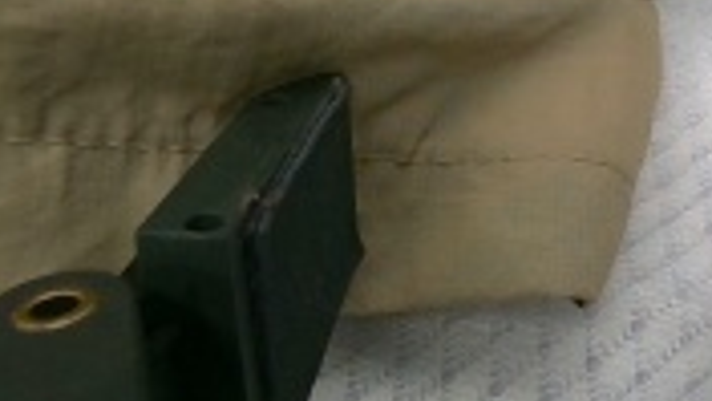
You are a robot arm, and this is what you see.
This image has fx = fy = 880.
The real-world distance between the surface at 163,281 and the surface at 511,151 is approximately 48 millimetres.
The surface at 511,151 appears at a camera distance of 105 millimetres.
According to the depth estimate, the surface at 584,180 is 104 millimetres from the camera.
